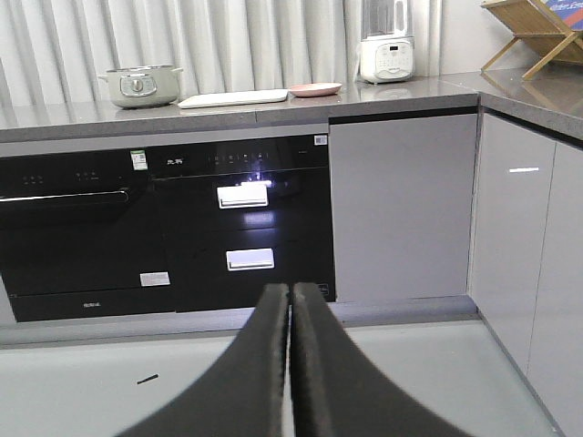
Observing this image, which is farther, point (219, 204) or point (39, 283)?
point (39, 283)

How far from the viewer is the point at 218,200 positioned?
4.989 feet

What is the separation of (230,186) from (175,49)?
0.825 meters

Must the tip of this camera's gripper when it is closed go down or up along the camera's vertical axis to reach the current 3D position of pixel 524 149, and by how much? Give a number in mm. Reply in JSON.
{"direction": "up", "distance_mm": 168}

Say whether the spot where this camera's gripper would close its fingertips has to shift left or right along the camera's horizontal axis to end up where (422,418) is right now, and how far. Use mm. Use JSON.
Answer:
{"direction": "right", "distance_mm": 18}

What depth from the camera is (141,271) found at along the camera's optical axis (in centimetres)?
161.5

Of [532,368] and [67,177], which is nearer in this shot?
[532,368]

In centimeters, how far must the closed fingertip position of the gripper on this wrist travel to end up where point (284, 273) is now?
152.0

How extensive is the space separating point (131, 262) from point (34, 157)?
1.529 feet

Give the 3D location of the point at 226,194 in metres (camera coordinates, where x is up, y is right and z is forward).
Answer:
(0.034, -0.216, 1.512)

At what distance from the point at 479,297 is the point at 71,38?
1.920m

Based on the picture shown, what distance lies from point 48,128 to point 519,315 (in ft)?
4.898

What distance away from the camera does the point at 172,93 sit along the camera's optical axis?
5.510 ft

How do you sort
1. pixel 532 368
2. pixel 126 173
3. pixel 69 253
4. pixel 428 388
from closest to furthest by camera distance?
pixel 532 368 < pixel 428 388 < pixel 126 173 < pixel 69 253

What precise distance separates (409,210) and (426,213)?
0.194ft

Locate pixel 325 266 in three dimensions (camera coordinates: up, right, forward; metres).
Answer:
(-0.221, 0.124, 1.609)

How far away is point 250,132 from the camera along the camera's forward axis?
1434mm

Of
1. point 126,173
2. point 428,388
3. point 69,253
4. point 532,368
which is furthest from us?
point 69,253

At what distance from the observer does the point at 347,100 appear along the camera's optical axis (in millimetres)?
1454

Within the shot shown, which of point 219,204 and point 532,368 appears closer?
point 532,368

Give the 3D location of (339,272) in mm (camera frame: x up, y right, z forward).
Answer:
(-245, 174, 1617)

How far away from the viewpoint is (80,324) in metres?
1.705

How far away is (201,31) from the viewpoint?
1932 mm

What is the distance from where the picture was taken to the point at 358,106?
1.392 m

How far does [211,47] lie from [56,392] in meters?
1.417

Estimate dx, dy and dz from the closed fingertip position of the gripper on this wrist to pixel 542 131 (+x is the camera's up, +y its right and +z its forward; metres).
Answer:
(0.204, 0.597, 0.959)

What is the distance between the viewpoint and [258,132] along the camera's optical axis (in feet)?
4.708
